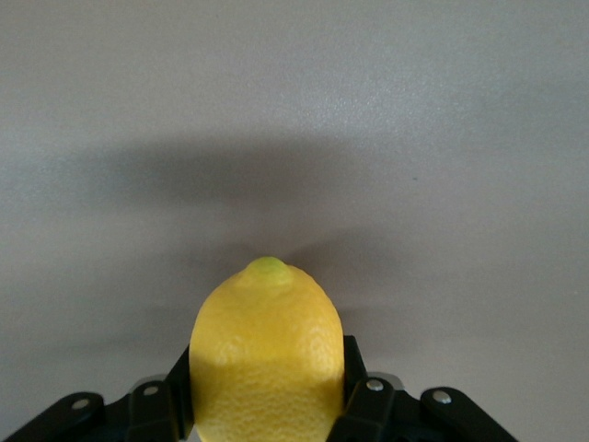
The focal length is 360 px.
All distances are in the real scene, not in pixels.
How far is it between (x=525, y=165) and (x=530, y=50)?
48mm

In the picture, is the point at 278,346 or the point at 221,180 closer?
the point at 278,346

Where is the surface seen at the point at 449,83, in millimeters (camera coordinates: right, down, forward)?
(65, -59, 150)

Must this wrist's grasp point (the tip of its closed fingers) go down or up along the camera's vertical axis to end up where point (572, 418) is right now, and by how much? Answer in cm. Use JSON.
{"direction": "down", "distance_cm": 4.3}

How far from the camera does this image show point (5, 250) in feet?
0.552

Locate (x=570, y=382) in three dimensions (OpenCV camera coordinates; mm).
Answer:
(140, 82, 181)

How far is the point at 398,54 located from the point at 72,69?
0.138 meters

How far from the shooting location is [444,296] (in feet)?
0.563

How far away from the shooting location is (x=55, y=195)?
0.162 metres

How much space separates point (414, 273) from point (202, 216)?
0.103 metres

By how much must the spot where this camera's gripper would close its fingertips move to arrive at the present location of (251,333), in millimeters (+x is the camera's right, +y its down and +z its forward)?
(-5, -21, -40)

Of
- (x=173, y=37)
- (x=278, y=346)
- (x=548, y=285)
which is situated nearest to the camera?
(x=278, y=346)

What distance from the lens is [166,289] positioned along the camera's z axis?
0.564 ft

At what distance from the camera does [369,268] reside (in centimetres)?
16.9

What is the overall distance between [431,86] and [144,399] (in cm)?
15.8

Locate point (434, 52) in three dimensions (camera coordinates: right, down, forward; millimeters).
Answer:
(58, -71, 147)

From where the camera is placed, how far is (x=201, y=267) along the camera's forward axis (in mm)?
169

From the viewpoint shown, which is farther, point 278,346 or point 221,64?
point 221,64

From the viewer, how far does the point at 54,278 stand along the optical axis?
6.75 inches

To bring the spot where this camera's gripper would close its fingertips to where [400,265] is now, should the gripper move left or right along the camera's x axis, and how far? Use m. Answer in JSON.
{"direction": "right", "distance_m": 0.060}

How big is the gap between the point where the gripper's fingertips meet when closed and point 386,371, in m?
0.062

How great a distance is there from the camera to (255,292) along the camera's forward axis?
0.135m

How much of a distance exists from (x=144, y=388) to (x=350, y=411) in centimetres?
6.6

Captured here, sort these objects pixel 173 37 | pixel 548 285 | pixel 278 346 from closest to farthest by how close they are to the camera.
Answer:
pixel 278 346, pixel 173 37, pixel 548 285

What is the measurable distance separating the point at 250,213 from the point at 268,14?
84 mm

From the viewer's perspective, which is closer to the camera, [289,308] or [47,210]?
[289,308]

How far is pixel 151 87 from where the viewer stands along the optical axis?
0.497 ft
